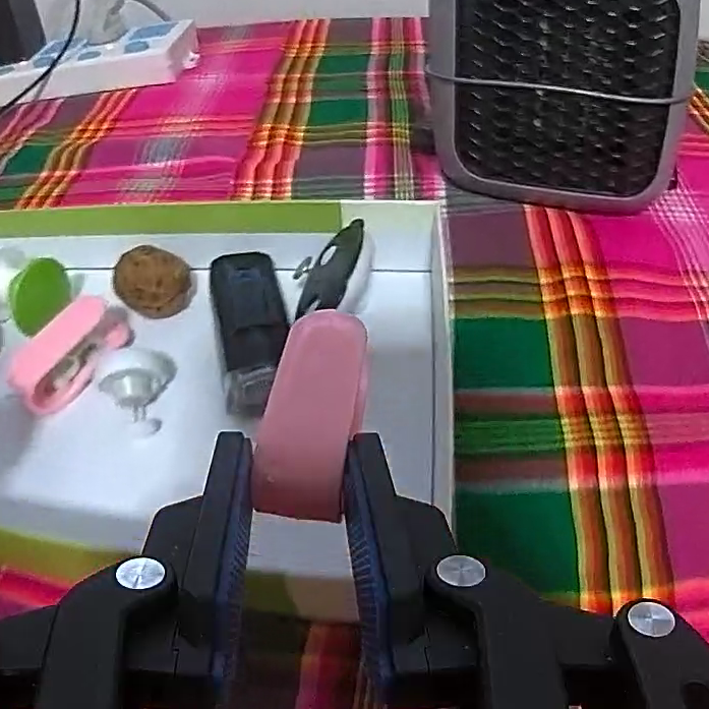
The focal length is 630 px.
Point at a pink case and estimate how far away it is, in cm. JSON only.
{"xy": [82, 331], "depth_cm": 21.5}
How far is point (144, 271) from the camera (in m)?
0.233
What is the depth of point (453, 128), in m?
0.260
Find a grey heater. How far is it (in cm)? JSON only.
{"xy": [563, 22], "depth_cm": 21.1}
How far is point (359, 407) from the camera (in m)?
0.124
